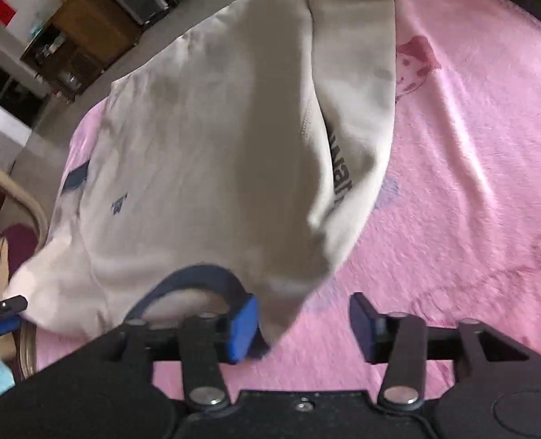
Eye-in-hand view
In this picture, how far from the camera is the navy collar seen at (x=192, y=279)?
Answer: 26.3 cm
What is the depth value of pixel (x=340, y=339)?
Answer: 18.6 cm
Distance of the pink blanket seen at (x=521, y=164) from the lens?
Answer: 16.8 cm
